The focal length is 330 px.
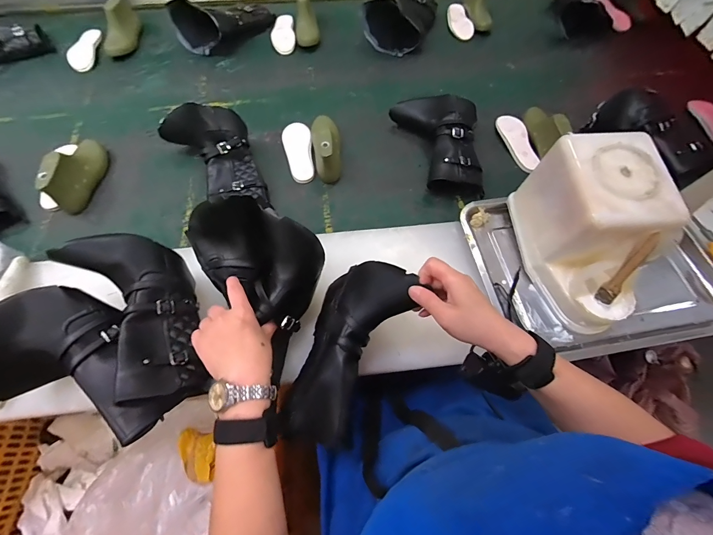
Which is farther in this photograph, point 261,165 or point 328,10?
point 328,10

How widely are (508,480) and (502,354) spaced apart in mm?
123

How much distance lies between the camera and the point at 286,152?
726 millimetres

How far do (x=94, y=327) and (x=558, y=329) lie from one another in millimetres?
665

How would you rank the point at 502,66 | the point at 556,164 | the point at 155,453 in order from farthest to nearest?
the point at 502,66 > the point at 155,453 > the point at 556,164

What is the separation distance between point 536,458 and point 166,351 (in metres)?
0.423

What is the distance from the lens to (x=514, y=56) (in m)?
0.900

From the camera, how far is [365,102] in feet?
2.614

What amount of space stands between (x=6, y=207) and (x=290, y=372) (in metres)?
0.650

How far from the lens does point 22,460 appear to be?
73.6 centimetres

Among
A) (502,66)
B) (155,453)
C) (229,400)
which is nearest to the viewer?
(229,400)

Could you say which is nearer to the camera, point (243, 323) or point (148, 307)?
point (243, 323)

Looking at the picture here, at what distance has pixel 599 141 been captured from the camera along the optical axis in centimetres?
45.7

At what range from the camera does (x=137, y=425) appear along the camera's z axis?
41.4 cm

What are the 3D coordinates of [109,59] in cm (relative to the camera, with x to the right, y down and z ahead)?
(-65.6, -55.2, 88.2)

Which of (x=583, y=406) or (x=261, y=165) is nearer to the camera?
(x=583, y=406)

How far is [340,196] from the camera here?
0.676m

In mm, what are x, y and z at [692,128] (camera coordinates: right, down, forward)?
(809, -334, 802)

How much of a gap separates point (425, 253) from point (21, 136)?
92.2 cm

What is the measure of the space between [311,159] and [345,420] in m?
0.529

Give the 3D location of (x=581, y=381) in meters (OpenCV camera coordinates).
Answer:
(0.228, 0.116, 0.338)

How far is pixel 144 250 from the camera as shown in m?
0.459

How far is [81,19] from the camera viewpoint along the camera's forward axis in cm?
100.8
